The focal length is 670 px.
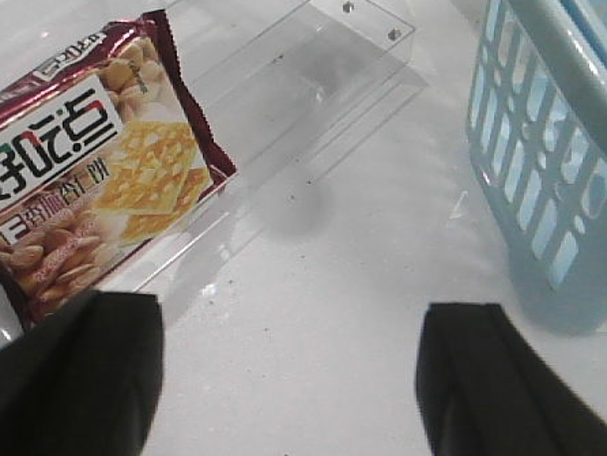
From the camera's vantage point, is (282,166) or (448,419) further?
(282,166)

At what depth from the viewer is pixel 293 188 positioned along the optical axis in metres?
0.428

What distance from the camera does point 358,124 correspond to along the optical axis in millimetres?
456

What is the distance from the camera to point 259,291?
0.389 meters

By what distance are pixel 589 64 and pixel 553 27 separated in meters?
0.023

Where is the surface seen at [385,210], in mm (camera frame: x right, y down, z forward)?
(52, -11, 419)

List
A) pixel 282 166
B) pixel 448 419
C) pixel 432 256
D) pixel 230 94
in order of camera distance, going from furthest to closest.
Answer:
pixel 230 94 > pixel 282 166 > pixel 432 256 > pixel 448 419

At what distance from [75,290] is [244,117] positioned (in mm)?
169

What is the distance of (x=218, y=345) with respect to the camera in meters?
0.373

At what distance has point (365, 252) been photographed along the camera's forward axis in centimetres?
40.3

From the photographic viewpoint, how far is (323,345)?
373 millimetres

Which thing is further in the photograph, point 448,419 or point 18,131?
point 18,131

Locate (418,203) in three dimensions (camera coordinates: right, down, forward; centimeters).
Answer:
(7.3, -1.6, 42.2)

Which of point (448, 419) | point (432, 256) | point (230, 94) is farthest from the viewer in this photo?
point (230, 94)

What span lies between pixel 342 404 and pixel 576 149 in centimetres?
17.2

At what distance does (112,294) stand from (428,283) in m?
0.300

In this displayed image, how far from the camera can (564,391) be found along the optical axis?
90 millimetres

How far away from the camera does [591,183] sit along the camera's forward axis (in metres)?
0.290

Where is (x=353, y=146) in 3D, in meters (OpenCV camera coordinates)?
(0.033, -0.055, 0.446)

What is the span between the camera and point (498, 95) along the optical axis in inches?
14.16

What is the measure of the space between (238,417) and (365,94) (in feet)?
0.782

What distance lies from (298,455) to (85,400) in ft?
0.889
